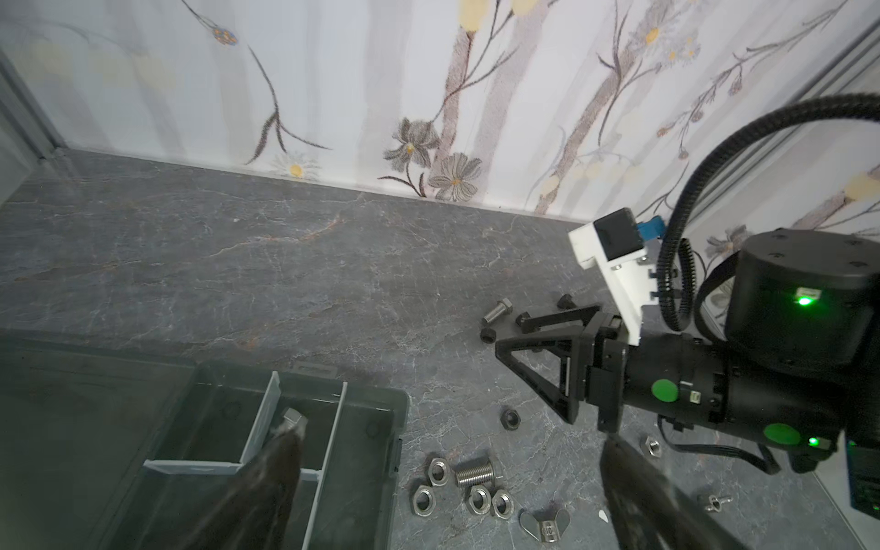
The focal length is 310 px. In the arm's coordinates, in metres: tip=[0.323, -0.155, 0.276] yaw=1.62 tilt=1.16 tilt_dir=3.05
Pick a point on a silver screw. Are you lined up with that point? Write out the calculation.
Silver screw: pixel (473, 475)
Going straight down, the gripper lands at: (361, 507)
Offset right in the image ≈ 0.111 m
Offset up in the image ≈ 0.026 m
Image right, in the arm's axes = (cos(yaw), sin(yaw)) = (cos(1.62), sin(1.62)) = (-0.049, 0.999)
Image up, in the arm's axes = (-sin(yaw), cos(yaw)) = (-0.999, -0.049)
Move = offset right * image right + offset up * image up = 0.111 * (-0.049, 0.999) + 0.026 * (-0.999, -0.049) = (-0.031, 0.110) m
New position = tip + move = (0.323, -0.155) + (-0.031, 0.110) = (0.292, -0.045) m
Length of the move = sqrt((-0.031)^2 + 0.110^2) = 0.114 m
Lined up (within 0.02 m)? 0.114 >= 0.02, so no
